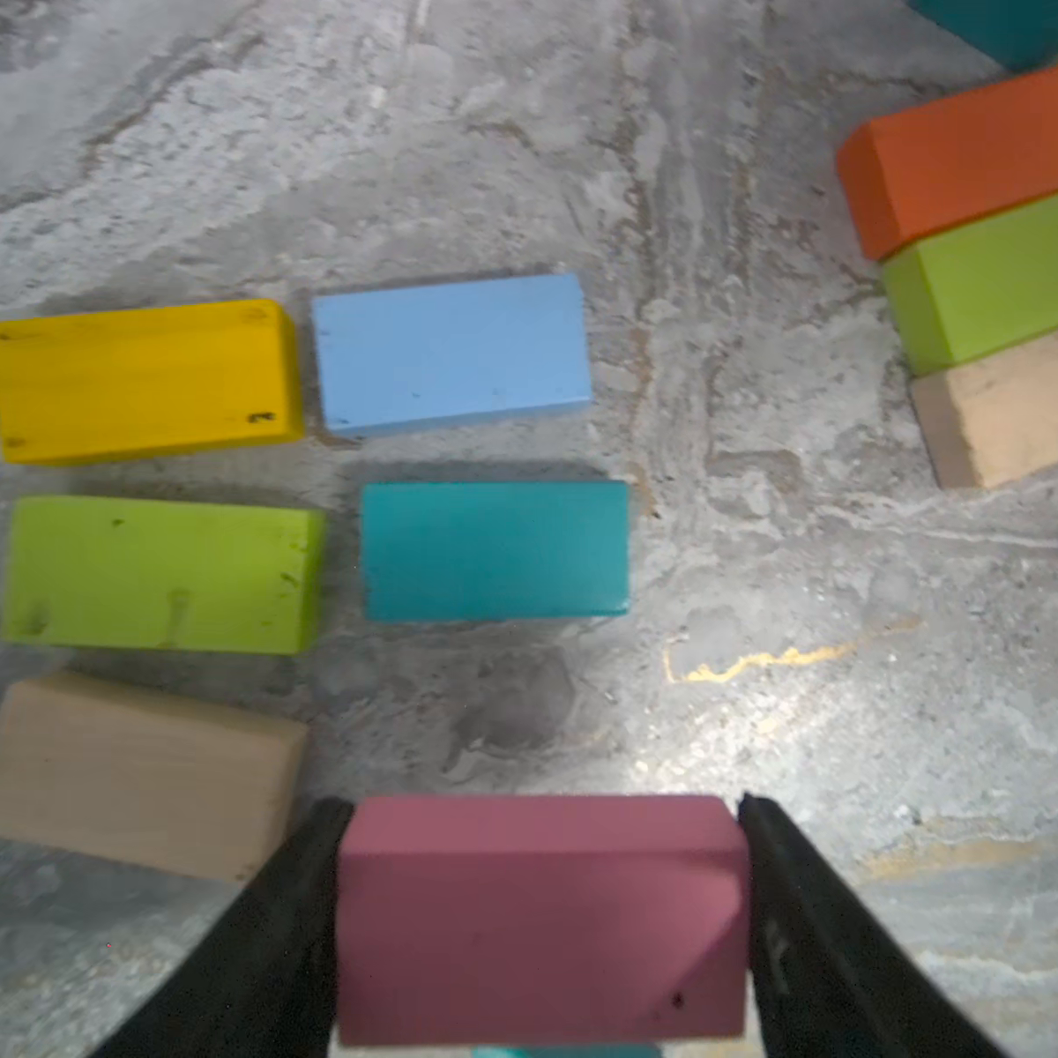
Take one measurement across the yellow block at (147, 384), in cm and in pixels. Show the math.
Actual size ~ 3.0 cm
Edge pixels: (140, 310), (154, 455)
Apparent size = sqrt((154 - 140)**2 + (455 - 310)**2) = 146 px
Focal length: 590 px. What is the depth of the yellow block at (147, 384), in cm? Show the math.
Distance from the camera = focal length * actual size / apparent size = 590 * 3.0 / 146 = 12.1 cm
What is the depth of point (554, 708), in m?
0.146
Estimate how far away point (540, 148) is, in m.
0.151
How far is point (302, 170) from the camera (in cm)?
14.5
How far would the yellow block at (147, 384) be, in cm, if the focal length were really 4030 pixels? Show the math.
Distance from the camera = focal length * actual size / apparent size = 4030 * 3.0 / 146 = 82.8 cm
